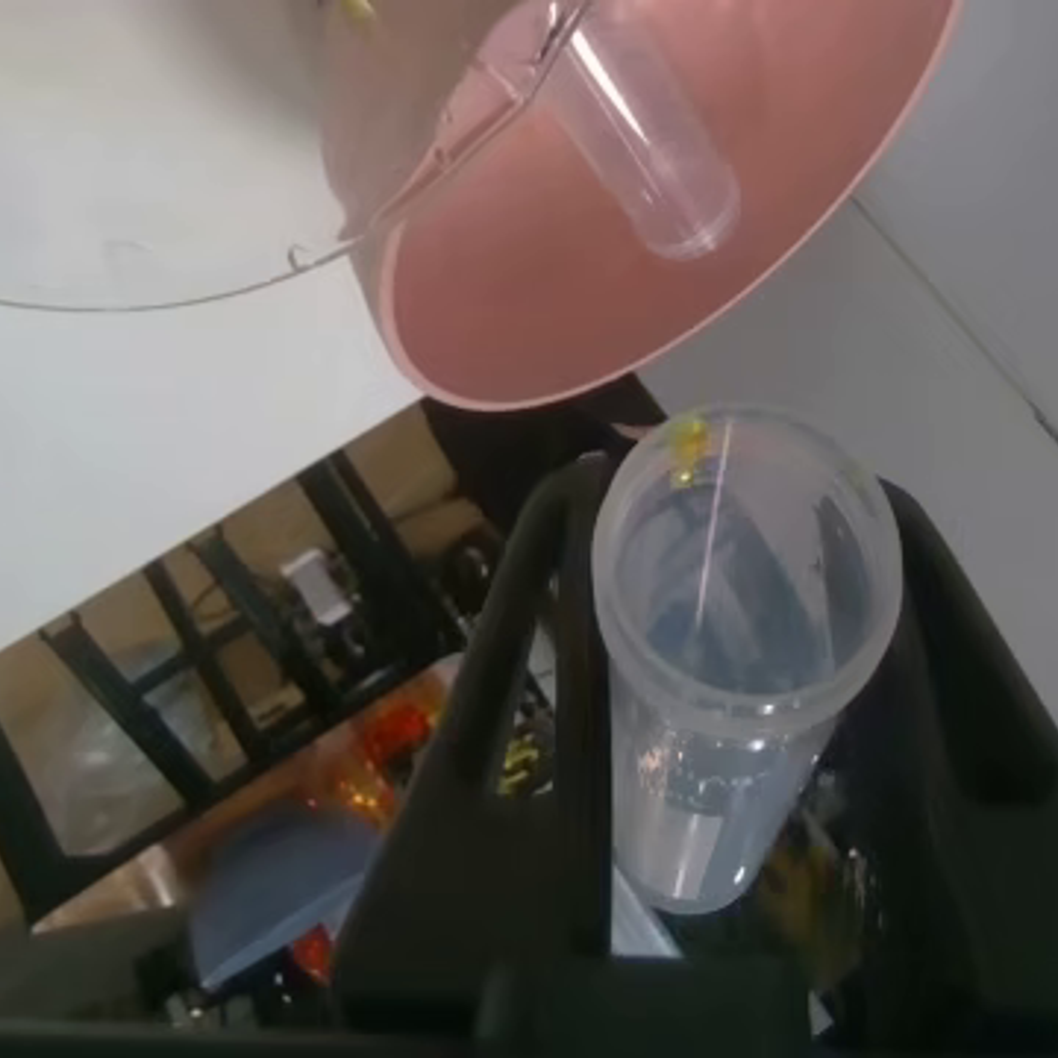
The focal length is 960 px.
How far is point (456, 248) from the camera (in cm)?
24.7
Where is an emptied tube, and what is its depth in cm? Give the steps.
Location: (618, 101)
Edge pixels: (592, 169), (688, 102)
Apparent size = √((688 - 592)² + (169 - 102)²) = 117 px
Actual size ≈ 3.1 cm
Distance = focal length · actual size / apparent size = 960 · 3.1 / 117 = 25.4 cm
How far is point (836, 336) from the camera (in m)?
0.48
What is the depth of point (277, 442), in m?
0.34
